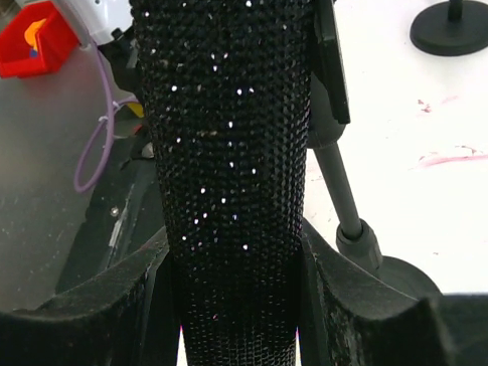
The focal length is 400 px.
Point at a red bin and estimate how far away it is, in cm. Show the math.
Pixel: (56, 40)
Edges: (3, 77), (62, 17)
Size in the image = √((62 - 3)² + (77 - 17)²) = 84 px
Physical size ≈ 16.8 cm
Distance from the camera = focal length × physical size / size in the image = 400 × 16.8 / 84 = 80.0 cm
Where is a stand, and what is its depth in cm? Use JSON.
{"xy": [459, 26], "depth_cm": 51.7}
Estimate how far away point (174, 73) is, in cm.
7.8
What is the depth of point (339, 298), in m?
0.073
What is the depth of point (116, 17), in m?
0.458
